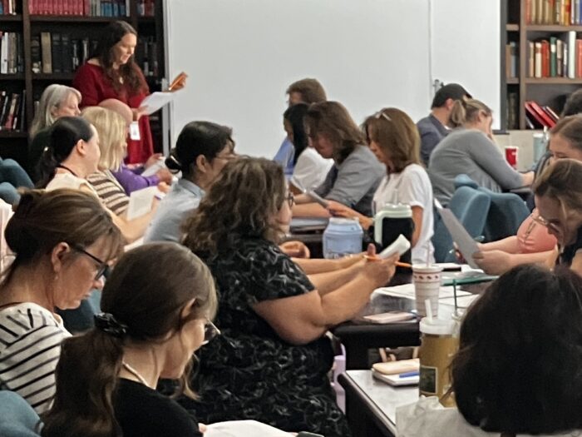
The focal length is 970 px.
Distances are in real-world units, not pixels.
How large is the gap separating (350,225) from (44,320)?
1812 mm

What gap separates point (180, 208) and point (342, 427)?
1.03 metres

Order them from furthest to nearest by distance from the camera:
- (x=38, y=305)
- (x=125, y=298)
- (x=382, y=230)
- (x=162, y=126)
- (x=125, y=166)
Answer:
(x=162, y=126), (x=125, y=166), (x=382, y=230), (x=38, y=305), (x=125, y=298)

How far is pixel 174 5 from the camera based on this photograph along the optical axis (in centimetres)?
654

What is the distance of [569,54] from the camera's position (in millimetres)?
7344

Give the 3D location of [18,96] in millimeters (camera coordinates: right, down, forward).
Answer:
(-1958, -879, 6980)

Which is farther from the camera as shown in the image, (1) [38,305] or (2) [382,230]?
(2) [382,230]

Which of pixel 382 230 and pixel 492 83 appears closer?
pixel 382 230

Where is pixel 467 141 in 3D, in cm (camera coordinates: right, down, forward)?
(93, -40, 513)

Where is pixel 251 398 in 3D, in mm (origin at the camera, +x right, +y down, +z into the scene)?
(-102, 464, 2510)

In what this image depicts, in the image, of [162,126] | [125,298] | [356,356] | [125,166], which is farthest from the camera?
[162,126]

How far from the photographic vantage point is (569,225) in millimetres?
2527

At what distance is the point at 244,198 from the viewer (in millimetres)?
2559

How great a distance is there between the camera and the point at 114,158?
15.1 feet

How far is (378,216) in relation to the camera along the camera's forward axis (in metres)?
3.43

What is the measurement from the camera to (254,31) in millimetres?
6734

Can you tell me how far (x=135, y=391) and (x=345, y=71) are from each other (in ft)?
18.0

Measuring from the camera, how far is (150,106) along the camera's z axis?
19.4ft

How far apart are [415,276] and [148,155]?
388 centimetres

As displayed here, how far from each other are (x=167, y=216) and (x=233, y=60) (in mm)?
3590

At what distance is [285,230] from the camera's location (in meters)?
2.74

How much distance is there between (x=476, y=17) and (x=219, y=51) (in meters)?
1.86

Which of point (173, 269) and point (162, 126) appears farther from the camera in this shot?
point (162, 126)
